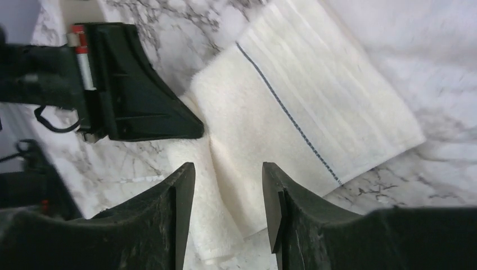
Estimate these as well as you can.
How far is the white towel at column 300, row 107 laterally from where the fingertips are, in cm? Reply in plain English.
The left-right offset of the white towel at column 300, row 107 with respect to the end effector is 5.9 centimeters to the right.
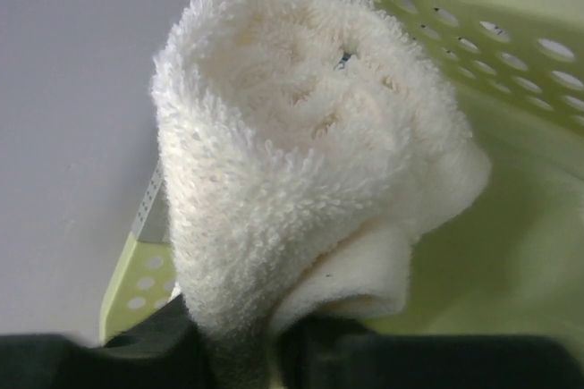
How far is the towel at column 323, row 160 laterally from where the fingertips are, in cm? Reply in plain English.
The left-right offset of the towel at column 323, row 160 with respect to the end effector is 1.7 centimeters to the right.
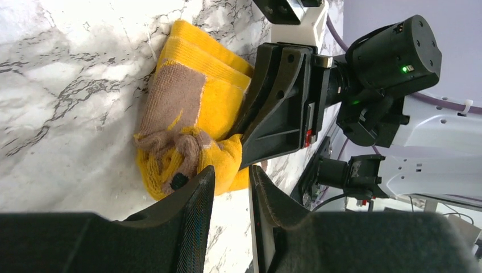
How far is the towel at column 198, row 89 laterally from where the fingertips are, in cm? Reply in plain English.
The left-right offset of the towel at column 198, row 89 with respect to the end effector is 2.7 centimeters to the left.
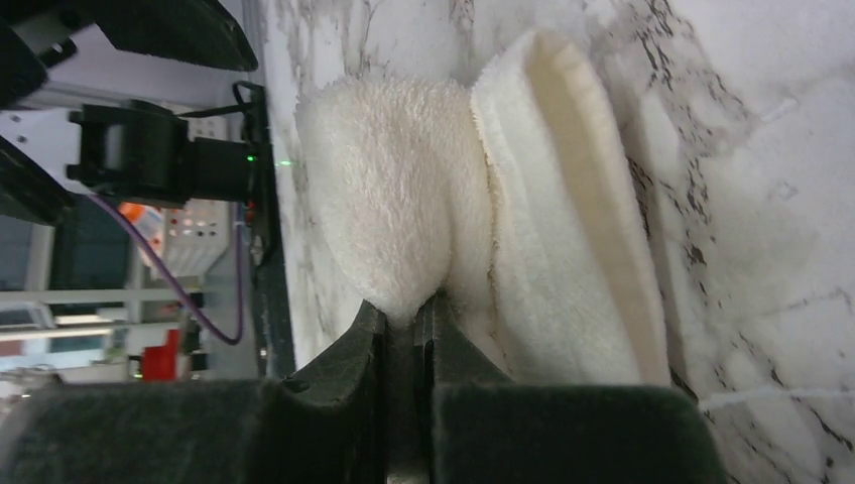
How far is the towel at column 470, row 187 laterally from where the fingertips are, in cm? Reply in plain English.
The left-right offset of the towel at column 470, row 187 with respect to the end effector is 1.8 centimeters to the right.
